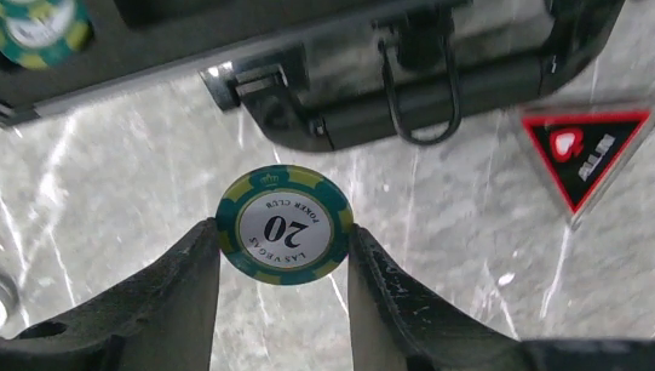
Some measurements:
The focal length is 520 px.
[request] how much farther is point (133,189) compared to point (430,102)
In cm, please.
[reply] 4.2 centimetres, approximately.
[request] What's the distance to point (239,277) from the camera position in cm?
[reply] It's about 27.4 centimetres away.
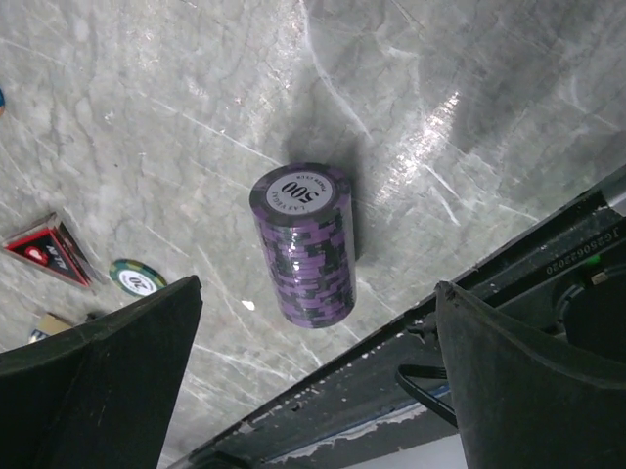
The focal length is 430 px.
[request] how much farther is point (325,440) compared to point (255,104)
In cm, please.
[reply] 24.2 centimetres, approximately.
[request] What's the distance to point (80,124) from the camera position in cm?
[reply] It's about 19.9 centimetres away.
